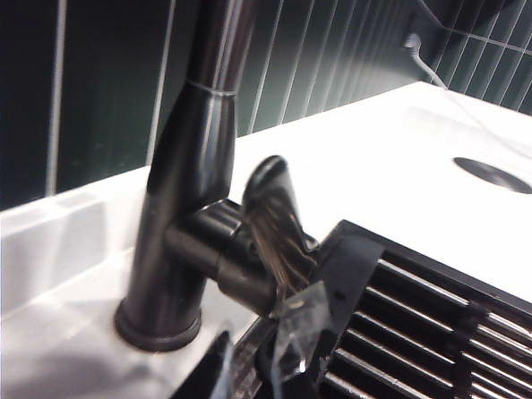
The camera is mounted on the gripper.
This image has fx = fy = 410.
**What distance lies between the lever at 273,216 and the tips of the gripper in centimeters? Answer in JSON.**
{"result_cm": 4.0}

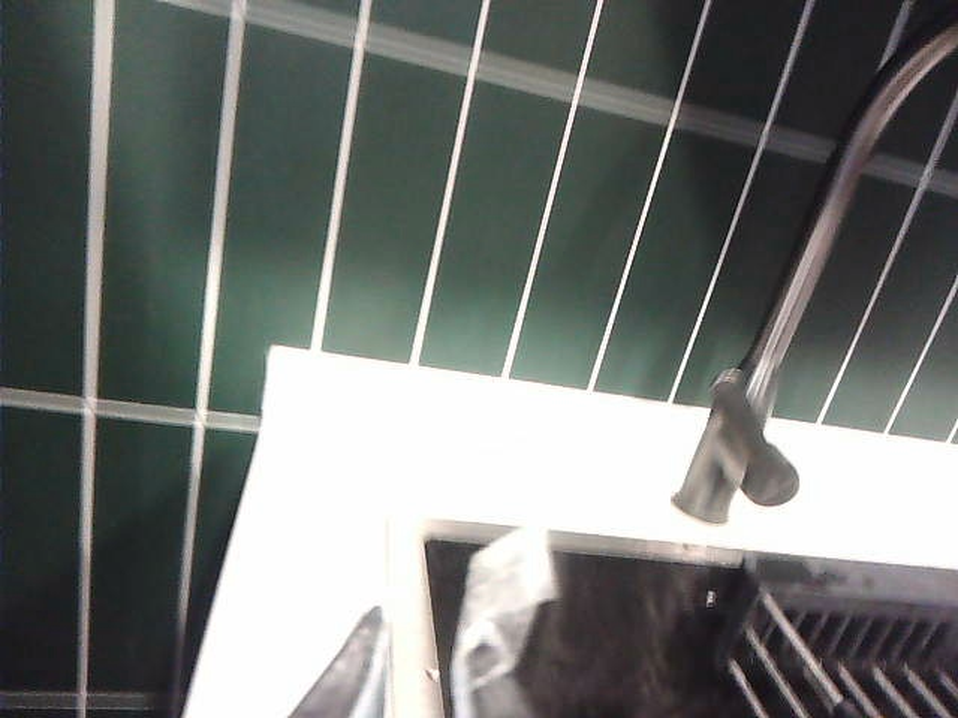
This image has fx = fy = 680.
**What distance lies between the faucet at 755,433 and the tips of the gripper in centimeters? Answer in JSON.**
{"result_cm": 39.9}

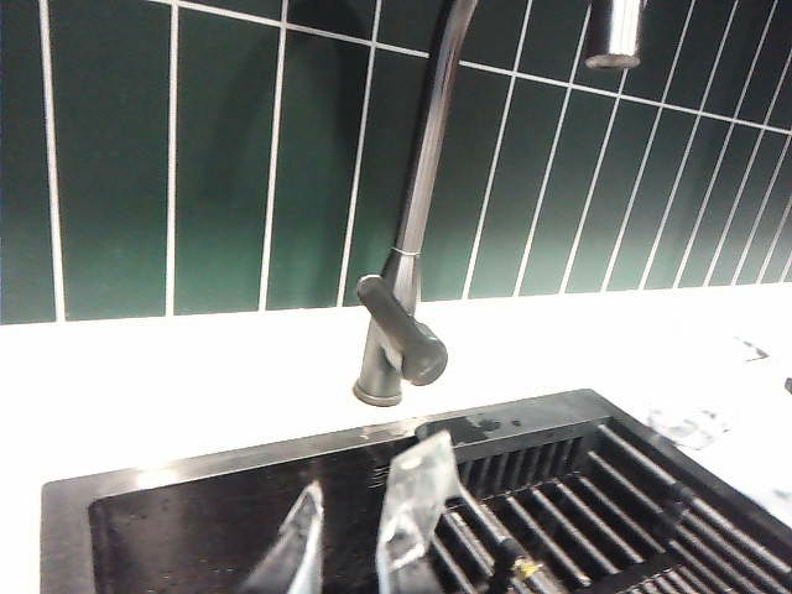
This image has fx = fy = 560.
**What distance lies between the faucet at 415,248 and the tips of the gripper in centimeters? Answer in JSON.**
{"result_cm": 37.7}

